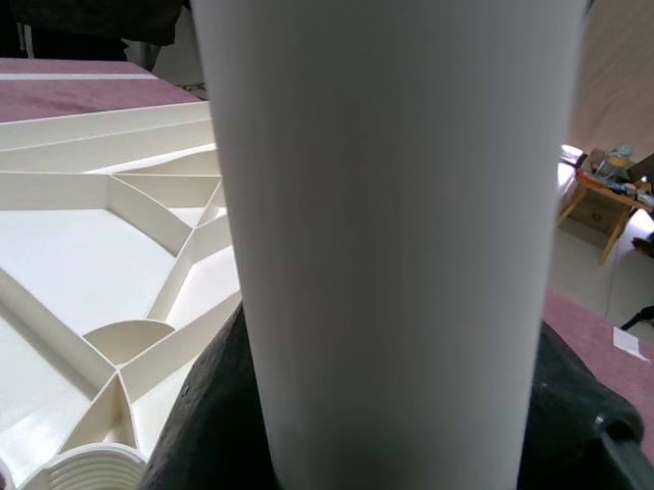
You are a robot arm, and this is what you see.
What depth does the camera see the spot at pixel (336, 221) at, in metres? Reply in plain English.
The spot at pixel (336, 221) lies at roughly 0.050 metres from the camera.
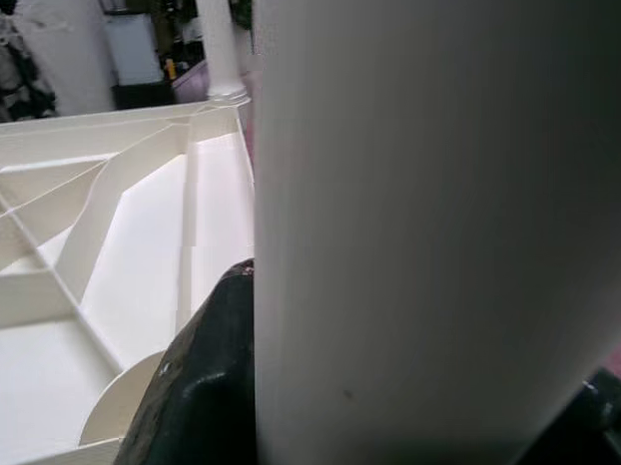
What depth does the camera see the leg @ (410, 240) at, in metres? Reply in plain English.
The leg @ (410, 240) lies at roughly 0.051 metres from the camera.
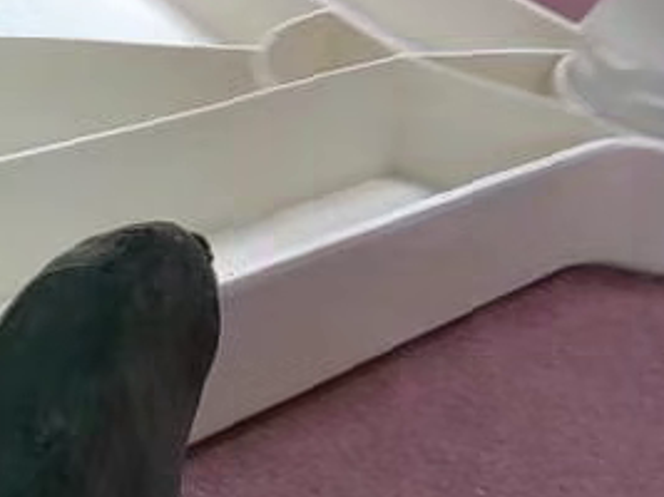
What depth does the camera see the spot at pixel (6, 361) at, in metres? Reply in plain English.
The spot at pixel (6, 361) lies at roughly 0.070 metres from the camera.
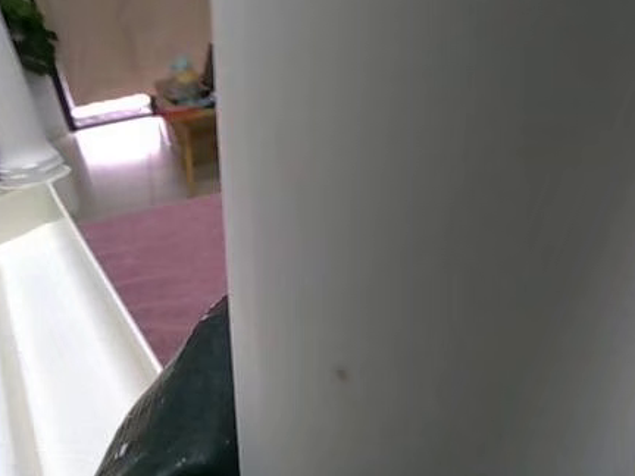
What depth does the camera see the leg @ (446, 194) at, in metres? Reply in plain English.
The leg @ (446, 194) lies at roughly 0.050 metres from the camera.
